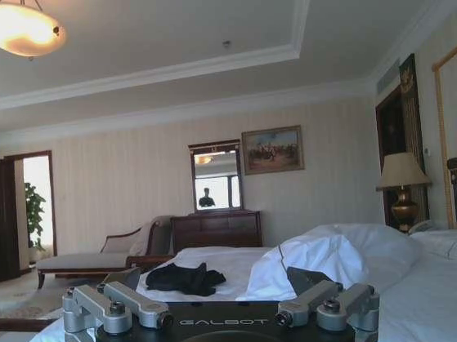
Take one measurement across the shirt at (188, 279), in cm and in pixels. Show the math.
Actual size ~ 34.9 cm
Endpoints: (145, 279), (226, 279)
Size in pixels = 226 - 145 = 81 px
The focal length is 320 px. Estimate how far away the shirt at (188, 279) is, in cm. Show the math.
Depth = focal length * actual size / size in pixels = 320 * 34.9 / 81 = 137.9 cm
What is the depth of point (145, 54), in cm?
333.8
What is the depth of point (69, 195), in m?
5.065
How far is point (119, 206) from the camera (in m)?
4.879
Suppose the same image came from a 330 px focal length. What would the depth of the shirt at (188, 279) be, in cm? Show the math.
Depth = focal length * actual size / size in pixels = 330 * 34.9 / 81 = 142.2 cm
